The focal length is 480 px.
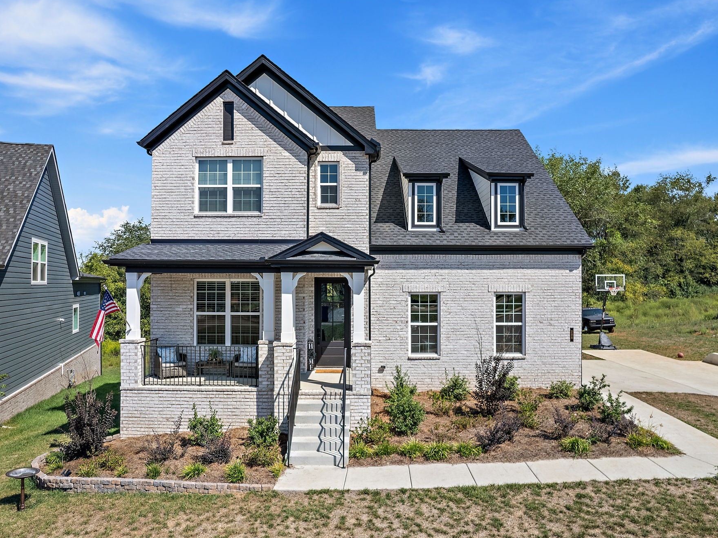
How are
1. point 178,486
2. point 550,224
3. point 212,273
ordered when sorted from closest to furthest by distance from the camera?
point 178,486 < point 212,273 < point 550,224

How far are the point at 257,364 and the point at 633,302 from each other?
3728cm

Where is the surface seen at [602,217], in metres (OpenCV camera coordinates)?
(19.81, -4.19, 38.40)

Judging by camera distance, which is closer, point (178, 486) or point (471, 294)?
point (178, 486)

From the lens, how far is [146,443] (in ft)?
37.7

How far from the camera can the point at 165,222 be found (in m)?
13.7

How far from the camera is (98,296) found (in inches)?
984

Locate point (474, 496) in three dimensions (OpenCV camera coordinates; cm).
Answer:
(207, 410, 853)

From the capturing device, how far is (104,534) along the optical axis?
770 centimetres

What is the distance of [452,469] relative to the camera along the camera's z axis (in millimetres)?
9725

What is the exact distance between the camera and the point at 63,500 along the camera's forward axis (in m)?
9.00

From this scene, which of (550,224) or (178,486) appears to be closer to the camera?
(178,486)

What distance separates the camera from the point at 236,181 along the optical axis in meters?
13.8

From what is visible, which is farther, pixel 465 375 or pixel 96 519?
pixel 465 375

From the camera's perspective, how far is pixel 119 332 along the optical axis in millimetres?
35707

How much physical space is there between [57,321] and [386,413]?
14.8m

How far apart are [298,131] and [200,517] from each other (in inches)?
386

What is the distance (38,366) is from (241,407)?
10.2 meters

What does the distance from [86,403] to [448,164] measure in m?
13.3

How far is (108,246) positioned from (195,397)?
40.4 m

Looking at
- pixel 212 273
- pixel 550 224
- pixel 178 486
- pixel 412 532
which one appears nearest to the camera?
pixel 412 532

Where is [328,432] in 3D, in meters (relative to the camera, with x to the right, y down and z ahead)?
(-0.70, 3.77, 10.97)

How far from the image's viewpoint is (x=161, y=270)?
12.4m
